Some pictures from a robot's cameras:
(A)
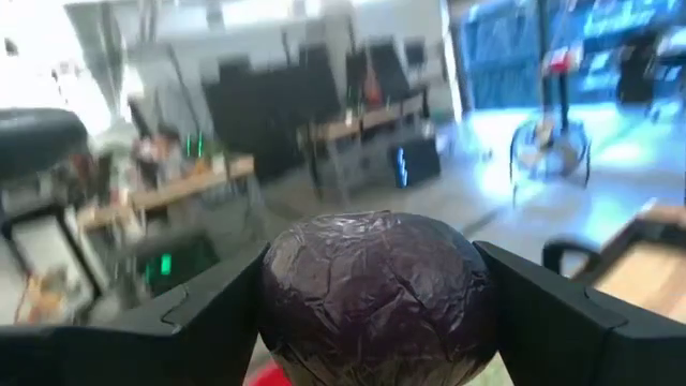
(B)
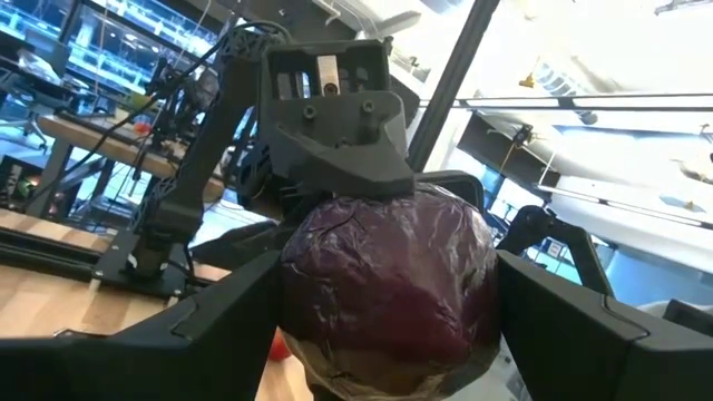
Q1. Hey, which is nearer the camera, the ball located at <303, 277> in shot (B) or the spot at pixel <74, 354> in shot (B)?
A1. The spot at pixel <74, 354> in shot (B) is in front.

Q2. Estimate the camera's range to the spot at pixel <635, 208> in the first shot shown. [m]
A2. Looks like 2.4 m.

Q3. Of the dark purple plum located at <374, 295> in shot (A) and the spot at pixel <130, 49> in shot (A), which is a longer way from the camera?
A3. The spot at pixel <130, 49> in shot (A) is more distant.

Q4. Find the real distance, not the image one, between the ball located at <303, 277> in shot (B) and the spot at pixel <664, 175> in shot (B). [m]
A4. Straight line: 5.4 m.

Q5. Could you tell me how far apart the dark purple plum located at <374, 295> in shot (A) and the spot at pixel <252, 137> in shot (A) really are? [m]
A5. Best guess: 3.8 m.

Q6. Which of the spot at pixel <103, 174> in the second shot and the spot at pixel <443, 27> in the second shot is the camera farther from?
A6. The spot at pixel <443, 27> in the second shot, it's more distant.

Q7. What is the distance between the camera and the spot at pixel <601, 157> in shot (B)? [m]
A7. 4.4 m.

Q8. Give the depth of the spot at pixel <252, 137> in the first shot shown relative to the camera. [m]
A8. Roughly 3.7 m from the viewpoint.

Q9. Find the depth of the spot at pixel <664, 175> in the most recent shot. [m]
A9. Approximately 4.1 m.

